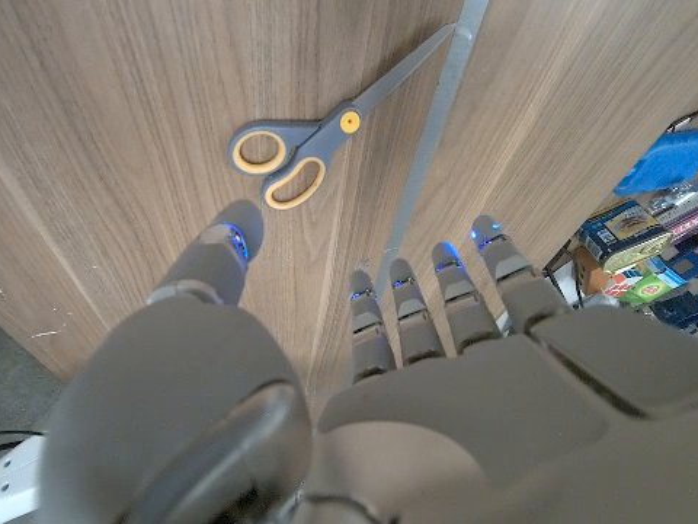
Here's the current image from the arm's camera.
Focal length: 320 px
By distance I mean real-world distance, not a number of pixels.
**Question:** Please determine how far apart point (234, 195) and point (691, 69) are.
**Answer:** 43.4 cm

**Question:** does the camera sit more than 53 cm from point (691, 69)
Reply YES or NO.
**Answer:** NO

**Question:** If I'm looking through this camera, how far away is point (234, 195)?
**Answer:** 30.7 cm

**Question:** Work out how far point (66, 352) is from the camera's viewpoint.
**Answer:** 42.7 cm

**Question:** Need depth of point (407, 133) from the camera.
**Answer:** 29.9 cm

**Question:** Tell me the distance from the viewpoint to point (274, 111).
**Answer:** 26.1 cm

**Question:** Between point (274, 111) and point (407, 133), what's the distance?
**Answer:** 11.9 cm

